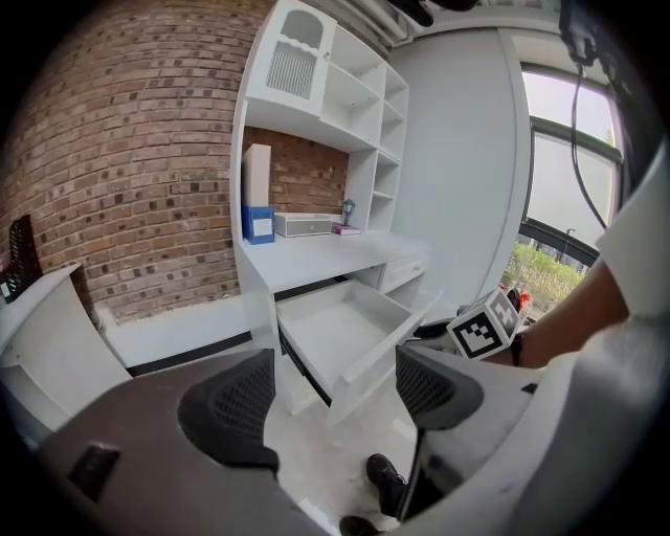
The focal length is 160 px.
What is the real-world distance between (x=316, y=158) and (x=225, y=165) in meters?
0.546

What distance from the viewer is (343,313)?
1.764 feet

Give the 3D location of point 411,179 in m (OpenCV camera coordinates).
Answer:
(0.561, -0.642, 0.999)

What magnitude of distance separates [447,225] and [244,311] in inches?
57.10

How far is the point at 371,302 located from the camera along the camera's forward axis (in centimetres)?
55.3

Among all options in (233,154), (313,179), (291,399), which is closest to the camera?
(233,154)

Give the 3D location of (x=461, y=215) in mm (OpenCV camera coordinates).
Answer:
(825, -343, 844)

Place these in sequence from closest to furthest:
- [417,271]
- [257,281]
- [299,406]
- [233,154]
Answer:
[257,281] < [233,154] < [299,406] < [417,271]

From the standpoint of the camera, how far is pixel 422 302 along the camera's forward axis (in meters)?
1.114

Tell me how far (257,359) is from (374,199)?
1276mm

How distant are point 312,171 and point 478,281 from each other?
4.323ft

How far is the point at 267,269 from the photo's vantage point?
1.147ft

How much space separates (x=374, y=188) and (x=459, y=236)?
70.4 centimetres

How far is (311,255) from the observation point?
46.6 centimetres

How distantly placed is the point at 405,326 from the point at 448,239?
981 millimetres

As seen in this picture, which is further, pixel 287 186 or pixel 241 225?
pixel 287 186

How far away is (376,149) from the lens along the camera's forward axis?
0.770 meters

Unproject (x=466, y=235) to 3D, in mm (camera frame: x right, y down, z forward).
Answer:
(860, -212, 848)

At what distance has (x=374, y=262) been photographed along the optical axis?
47.8 cm

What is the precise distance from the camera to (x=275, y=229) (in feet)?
2.278

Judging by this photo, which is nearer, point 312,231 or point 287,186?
point 312,231

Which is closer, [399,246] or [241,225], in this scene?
[241,225]

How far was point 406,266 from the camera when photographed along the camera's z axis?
26.27 inches
